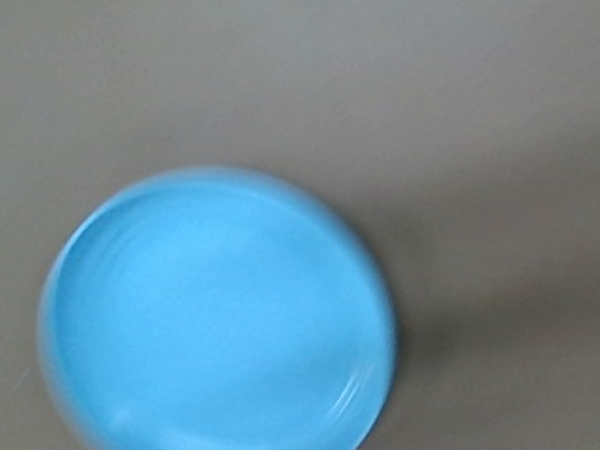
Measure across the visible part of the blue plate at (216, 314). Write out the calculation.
Physical size ≈ 19.7 cm
Edges: (70, 238), (365, 435)
Apparent size = √((365 − 70)² + (435 − 238)²) = 355 px
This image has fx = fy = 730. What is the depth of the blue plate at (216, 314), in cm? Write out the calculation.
Distance = focal length × physical size / apparent size = 730 × 19.7 / 355 = 40.5 cm
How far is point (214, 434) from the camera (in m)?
0.445
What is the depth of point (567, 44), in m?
0.385
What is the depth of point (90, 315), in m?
0.418
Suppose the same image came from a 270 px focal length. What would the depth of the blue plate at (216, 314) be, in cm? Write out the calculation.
Distance = focal length × physical size / apparent size = 270 × 19.7 / 355 = 15.0 cm
